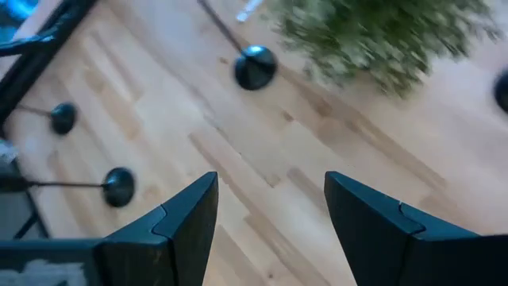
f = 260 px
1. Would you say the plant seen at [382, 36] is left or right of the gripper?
Right.
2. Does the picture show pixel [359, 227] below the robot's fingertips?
Yes.
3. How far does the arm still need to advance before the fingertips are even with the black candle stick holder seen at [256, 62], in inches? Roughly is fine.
Approx. 12 inches.
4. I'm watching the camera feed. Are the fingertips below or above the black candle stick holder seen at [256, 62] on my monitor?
Below.
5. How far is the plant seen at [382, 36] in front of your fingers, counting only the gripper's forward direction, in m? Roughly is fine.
Approx. 0.11 meters.
